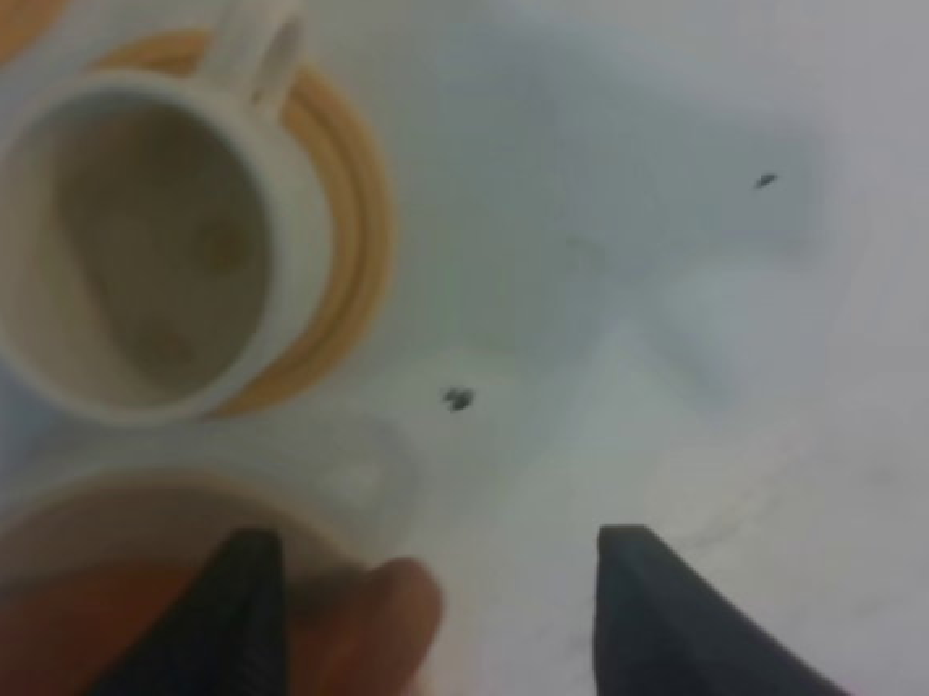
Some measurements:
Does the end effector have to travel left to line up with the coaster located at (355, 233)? yes
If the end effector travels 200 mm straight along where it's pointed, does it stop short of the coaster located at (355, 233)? no
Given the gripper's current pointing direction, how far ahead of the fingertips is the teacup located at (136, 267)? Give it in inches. The teacup located at (136, 267): 3.6 in.
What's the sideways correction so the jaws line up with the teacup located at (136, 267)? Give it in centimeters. 6.2 cm to the left or so.
